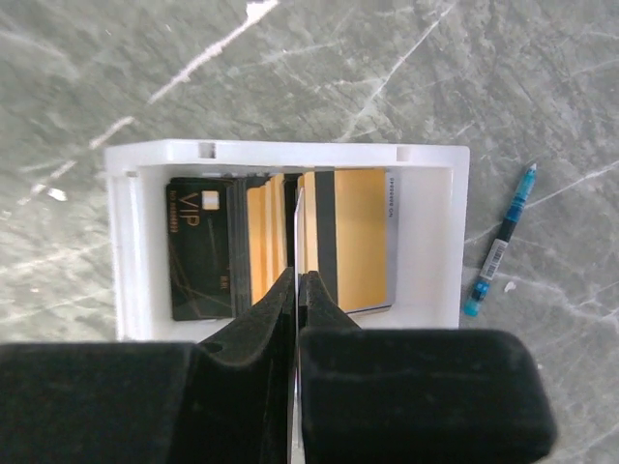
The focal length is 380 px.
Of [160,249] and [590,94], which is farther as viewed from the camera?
[590,94]

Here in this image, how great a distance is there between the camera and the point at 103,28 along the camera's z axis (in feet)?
0.710

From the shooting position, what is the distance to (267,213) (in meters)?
0.231

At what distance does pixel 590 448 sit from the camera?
1.080 ft

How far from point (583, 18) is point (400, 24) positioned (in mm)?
139

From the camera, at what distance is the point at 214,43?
0.749 ft

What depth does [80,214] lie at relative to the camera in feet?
0.748

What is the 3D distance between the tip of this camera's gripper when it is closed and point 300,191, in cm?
8.1

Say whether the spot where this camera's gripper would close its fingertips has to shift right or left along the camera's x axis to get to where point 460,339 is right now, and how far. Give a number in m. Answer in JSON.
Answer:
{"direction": "right", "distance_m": 0.016}

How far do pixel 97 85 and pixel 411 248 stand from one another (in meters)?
0.211

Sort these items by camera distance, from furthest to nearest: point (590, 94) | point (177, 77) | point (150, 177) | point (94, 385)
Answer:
point (590, 94) > point (177, 77) > point (150, 177) > point (94, 385)

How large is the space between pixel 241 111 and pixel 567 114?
0.237 metres

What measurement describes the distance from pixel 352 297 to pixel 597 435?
277 millimetres

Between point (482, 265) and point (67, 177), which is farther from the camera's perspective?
point (482, 265)

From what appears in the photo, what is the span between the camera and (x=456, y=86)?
26.0cm

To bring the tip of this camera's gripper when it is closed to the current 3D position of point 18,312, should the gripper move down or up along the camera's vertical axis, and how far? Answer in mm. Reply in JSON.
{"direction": "down", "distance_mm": 34}

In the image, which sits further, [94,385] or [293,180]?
[293,180]

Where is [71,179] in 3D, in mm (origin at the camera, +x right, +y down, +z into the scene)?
(-146, -30, 224)

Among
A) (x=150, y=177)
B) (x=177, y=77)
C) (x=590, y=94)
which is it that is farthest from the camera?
(x=590, y=94)

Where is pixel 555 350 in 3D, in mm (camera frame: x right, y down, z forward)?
(195, 99, 308)

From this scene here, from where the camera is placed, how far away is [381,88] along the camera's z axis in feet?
0.823

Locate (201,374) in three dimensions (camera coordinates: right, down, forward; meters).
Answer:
(-0.011, 0.014, 0.035)

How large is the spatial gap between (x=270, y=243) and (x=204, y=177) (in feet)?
0.182

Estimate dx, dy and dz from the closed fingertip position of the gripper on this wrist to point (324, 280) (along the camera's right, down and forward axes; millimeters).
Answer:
(8, 14, 79)

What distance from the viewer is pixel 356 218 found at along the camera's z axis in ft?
0.766

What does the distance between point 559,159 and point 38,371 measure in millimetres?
331

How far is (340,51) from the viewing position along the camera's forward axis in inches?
9.56
